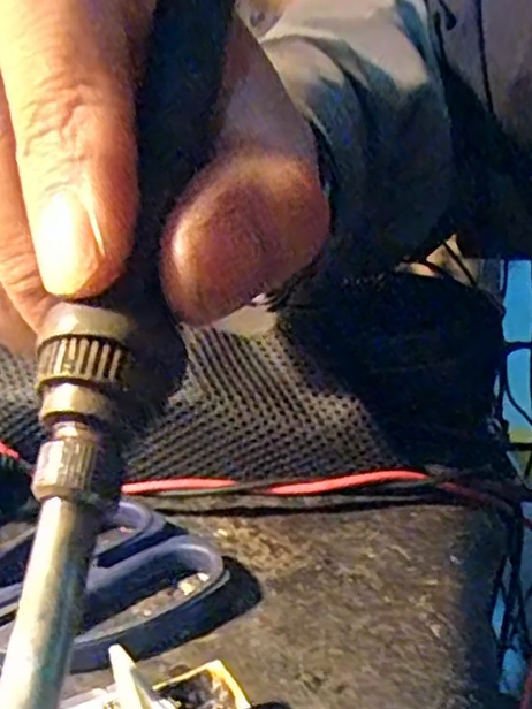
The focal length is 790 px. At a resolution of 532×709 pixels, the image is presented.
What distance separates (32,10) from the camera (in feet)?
0.408

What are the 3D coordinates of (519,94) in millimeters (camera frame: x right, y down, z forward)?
(96, -94, 329)

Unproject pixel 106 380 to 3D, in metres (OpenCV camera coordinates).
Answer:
(-0.023, 0.004, 0.114)

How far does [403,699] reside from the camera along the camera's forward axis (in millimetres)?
207

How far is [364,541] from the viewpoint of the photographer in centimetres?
28.2

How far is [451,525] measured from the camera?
296 millimetres

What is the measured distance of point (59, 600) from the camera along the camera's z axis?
0.105 meters

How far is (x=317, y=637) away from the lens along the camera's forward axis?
233 mm

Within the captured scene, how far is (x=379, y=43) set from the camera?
1.029ft

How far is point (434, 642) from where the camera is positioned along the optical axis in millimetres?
230

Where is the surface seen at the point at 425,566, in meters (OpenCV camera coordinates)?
(0.055, 0.074, 0.266)

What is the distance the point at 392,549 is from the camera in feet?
0.901
